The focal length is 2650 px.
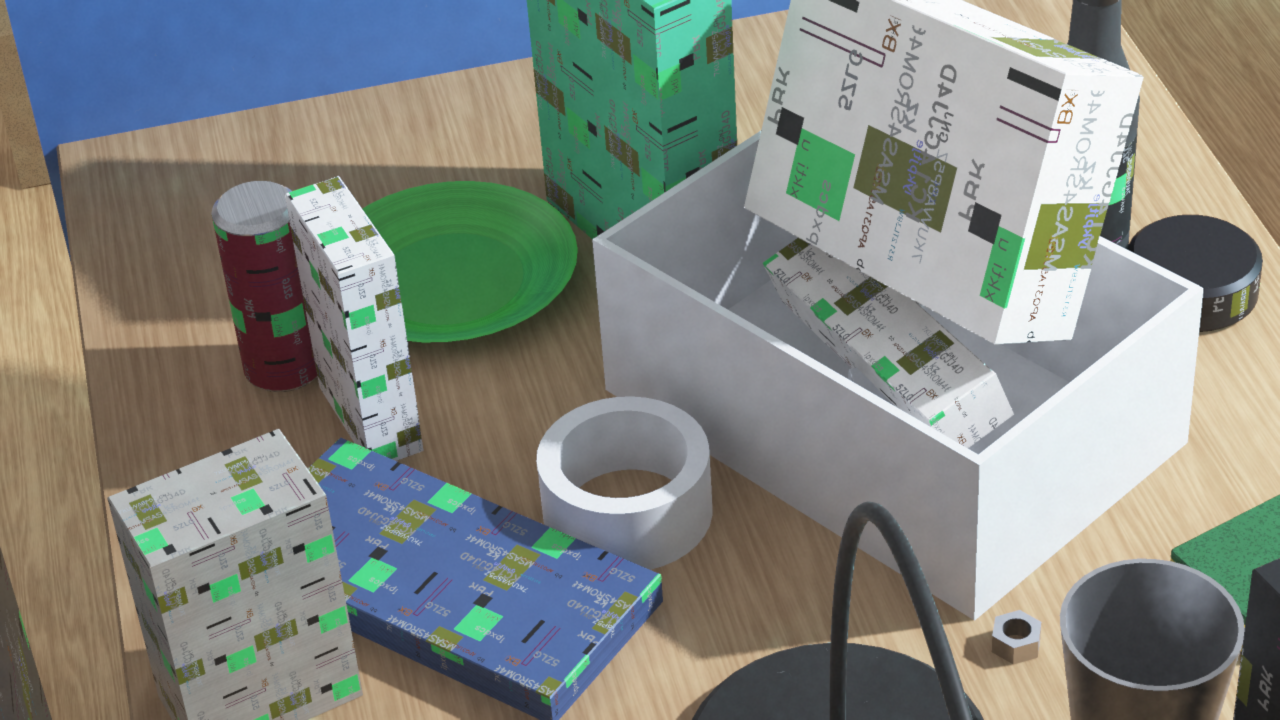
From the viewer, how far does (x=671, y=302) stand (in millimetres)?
1565

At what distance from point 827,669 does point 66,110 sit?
0.76 m

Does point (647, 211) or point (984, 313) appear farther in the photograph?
point (647, 211)

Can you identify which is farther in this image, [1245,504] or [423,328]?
[423,328]

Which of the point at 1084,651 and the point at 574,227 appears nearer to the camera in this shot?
the point at 1084,651

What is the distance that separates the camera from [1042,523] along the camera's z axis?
4.952 ft

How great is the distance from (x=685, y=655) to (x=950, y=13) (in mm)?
397

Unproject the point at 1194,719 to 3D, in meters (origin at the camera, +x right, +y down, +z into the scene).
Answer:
(0.278, 0.180, 1.328)

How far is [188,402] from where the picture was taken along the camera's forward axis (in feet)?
5.53

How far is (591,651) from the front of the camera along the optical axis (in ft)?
4.82

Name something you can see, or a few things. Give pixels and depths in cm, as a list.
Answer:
- can (1206, 263): 167.7 cm

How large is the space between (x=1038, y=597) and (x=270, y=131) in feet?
2.30

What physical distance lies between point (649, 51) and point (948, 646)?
2.026ft

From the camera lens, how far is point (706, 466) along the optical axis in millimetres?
1541

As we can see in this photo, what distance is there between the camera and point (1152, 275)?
1543 millimetres

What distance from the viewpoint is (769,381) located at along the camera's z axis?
153.1 cm

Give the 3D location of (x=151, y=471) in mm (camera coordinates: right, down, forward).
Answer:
(-302, 69, 1637)

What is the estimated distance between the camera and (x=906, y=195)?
1.53m
